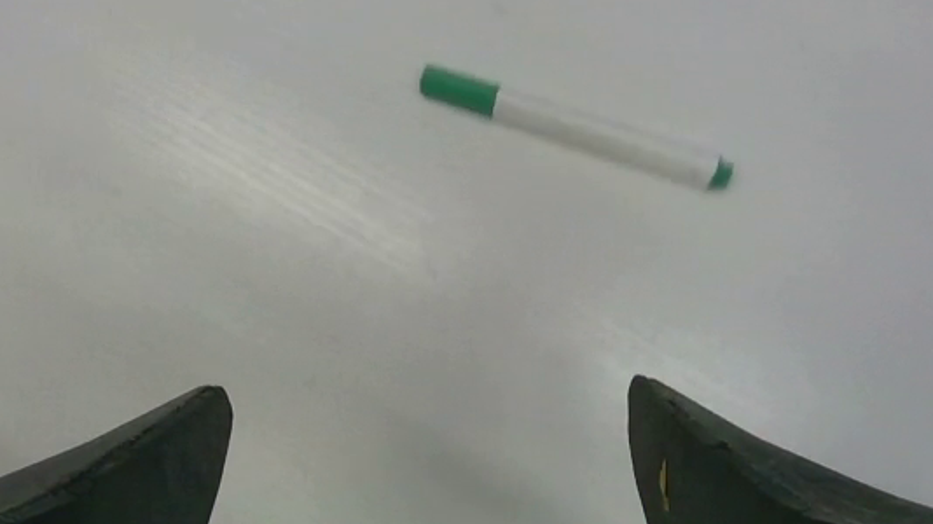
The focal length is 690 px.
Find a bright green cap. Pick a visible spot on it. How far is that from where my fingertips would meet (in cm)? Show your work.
Where the fingertips would meet: at (426, 396), depth ≈ 14.9 cm
Bright green cap: at (472, 93), depth ≈ 26.7 cm
Forward = object depth − fingertip depth = 26.7 − 14.9 = 11.8 cm
Right of the fingertips ≈ 1.4 cm
Down from the fingertips ≈ -10.2 cm
Distance = √(forward² + right² + down²) = √(11.8² + 1.4² + (-10.2)²) = 15.7 cm
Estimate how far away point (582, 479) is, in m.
0.26
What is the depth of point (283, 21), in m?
0.28
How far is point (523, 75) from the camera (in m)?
0.27
